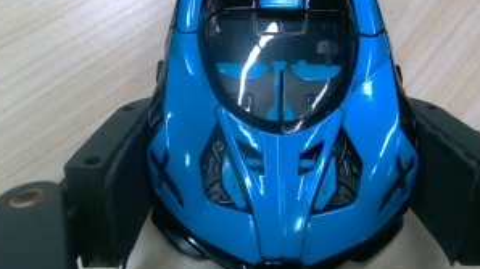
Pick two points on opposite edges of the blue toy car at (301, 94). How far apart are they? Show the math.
True size ≈ 5.9 cm
Edges: (155, 94), (403, 94)
Apparent size = 403 − 155 = 248 px
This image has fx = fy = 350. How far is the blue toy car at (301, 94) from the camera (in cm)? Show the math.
Depth = focal length × true size / apparent size = 350 × 5.9 / 248 = 8.3 cm
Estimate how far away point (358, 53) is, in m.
0.088
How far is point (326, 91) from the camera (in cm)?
8.3
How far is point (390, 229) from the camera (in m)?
0.077
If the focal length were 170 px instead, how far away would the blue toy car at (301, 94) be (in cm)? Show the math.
Depth = focal length × true size / apparent size = 170 × 5.9 / 248 = 4.0 cm
